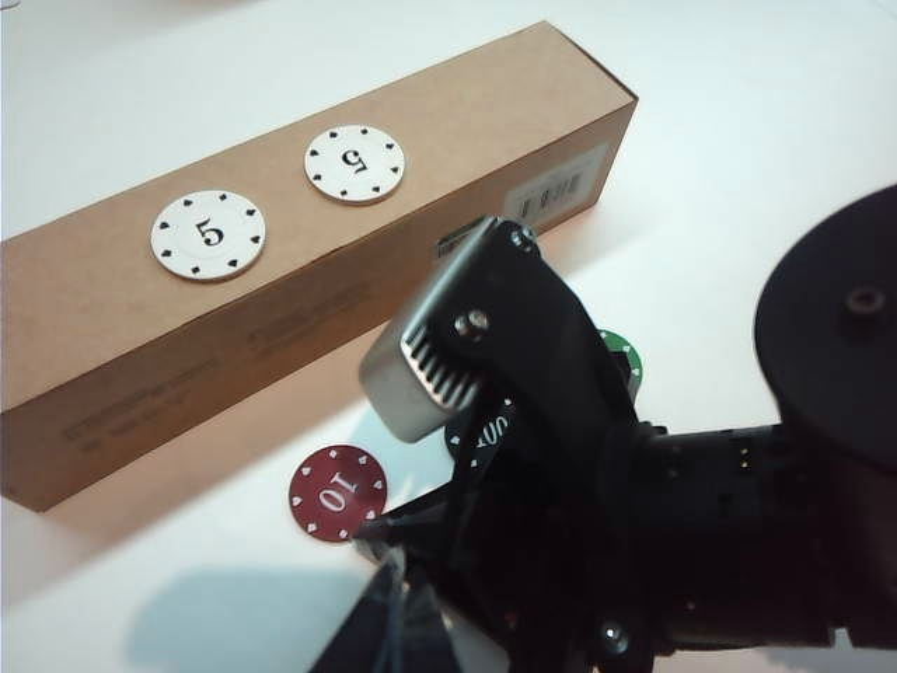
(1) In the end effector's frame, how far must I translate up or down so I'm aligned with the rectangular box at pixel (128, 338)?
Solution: Down: 2.1cm.
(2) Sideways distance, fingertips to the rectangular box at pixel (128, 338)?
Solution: Left: 9.9cm.
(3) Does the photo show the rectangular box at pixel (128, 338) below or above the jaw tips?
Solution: Above.
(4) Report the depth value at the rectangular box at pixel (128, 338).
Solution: 20.7cm.
